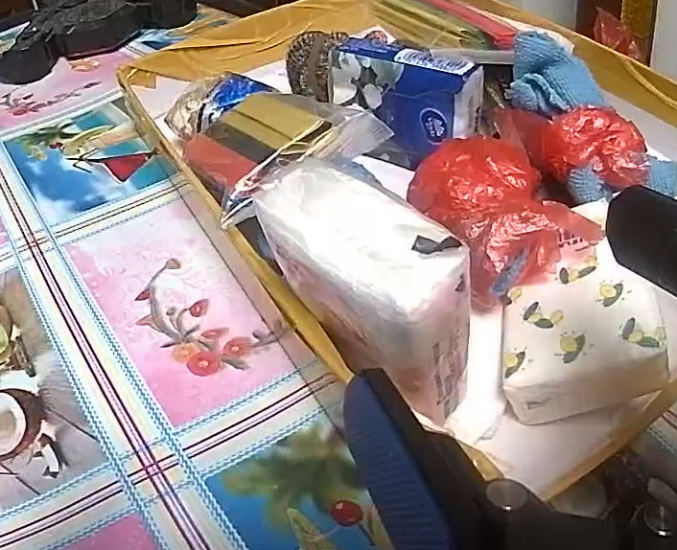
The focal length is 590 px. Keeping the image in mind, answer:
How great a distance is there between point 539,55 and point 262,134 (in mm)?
116

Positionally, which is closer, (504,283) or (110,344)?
(504,283)

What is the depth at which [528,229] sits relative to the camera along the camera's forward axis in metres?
0.189

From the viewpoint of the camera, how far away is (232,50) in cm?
35.3

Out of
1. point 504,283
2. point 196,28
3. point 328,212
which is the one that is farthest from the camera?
point 196,28

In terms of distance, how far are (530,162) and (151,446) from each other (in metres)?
0.170

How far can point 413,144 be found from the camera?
0.276 meters

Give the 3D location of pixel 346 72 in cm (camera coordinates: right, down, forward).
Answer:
(0.7, -9.7, 27.6)

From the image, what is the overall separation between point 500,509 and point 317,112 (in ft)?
0.561

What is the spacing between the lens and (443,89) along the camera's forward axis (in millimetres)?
252

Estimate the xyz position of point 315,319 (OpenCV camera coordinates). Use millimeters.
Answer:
(-7, 13, 170)

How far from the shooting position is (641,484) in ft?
0.561

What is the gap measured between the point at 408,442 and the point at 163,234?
8.04 inches

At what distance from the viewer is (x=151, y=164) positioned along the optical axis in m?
0.316

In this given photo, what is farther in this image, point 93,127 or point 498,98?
point 93,127

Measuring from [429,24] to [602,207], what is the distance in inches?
5.09

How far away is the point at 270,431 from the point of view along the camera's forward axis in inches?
7.56

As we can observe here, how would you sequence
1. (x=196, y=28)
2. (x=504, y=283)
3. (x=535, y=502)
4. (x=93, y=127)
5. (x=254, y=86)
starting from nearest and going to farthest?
1. (x=535, y=502)
2. (x=504, y=283)
3. (x=254, y=86)
4. (x=93, y=127)
5. (x=196, y=28)

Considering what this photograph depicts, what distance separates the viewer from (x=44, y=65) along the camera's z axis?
1.406 feet

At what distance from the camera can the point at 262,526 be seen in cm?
16.6

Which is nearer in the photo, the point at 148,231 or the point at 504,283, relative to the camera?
the point at 504,283

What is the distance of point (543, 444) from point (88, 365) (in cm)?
16.6

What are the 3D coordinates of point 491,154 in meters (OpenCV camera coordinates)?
(0.058, -0.042, 0.211)
